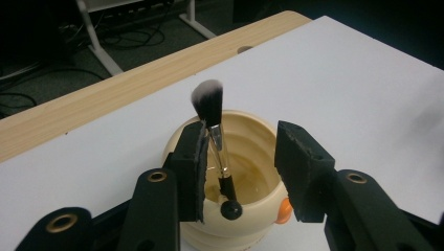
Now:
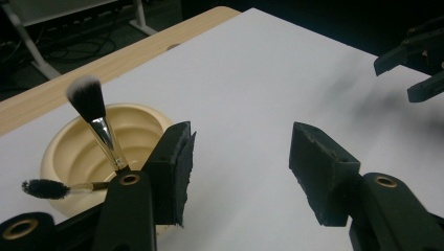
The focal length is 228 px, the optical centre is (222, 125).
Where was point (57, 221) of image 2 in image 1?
hidden
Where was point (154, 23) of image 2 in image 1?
[202, 19]
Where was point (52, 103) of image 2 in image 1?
[131, 93]
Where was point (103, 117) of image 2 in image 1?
[219, 124]
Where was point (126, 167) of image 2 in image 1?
[229, 177]
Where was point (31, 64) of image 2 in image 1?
[88, 47]
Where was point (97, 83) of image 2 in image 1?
[221, 89]
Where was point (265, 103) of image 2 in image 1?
[344, 120]
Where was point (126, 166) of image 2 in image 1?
[229, 176]
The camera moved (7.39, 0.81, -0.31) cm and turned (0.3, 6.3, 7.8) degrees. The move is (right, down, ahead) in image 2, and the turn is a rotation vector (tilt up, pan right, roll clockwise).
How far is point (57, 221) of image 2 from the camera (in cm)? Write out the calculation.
Same point in image 1: hidden, so can't triangulate
Depth by eye: about 22.4 cm
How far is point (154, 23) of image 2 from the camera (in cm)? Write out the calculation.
Same point in image 1: (202, 19)
Lens distortion: small
Without the rotation = (202, 19) rotated by (-0.3, -6.3, -7.8) degrees = (162, 24)
Disparity in x = 162 - 154 = 8 px, too small to triangulate
Depth by eye: about 192.0 cm
